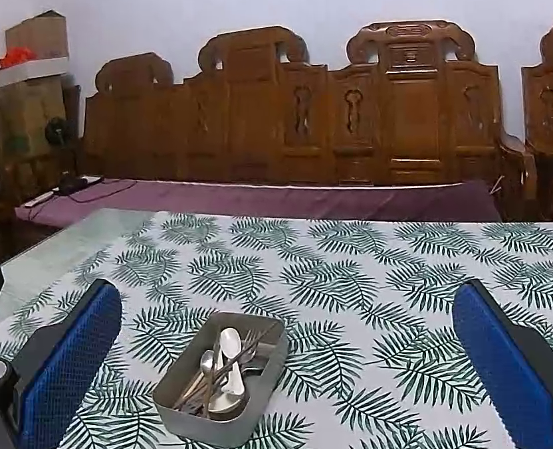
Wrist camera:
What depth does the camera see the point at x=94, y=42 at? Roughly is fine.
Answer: Depth: 204 cm.
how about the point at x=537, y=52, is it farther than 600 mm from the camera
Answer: Yes
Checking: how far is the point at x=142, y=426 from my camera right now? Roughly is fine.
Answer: 47 cm or so.
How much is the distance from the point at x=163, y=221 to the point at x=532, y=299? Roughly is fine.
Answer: They're about 96 cm apart.
